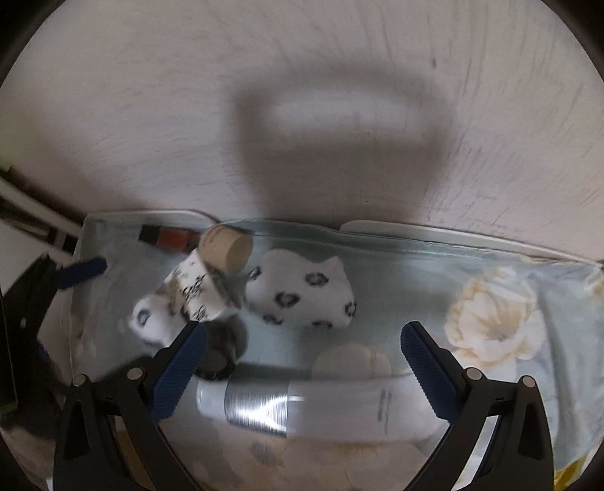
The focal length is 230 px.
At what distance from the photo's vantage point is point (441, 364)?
0.224 feet

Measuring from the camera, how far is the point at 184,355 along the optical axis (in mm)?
81

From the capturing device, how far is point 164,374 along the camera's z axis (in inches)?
2.49

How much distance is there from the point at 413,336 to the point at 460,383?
0.120 feet

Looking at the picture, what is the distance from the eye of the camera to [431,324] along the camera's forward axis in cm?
13.9

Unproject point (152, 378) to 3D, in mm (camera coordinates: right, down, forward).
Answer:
(-51, 42, 59)

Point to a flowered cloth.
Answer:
(491, 321)

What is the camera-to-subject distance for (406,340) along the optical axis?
0.099 metres

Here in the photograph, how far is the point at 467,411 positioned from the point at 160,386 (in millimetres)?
98

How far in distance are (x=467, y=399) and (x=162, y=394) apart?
0.101 metres

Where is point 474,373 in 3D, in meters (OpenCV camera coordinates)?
(0.063, 0.043, 0.059)

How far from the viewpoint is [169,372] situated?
0.220 feet

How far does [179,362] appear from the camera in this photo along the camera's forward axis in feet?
0.249

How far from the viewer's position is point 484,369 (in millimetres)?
115

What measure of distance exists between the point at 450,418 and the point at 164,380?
0.327 ft
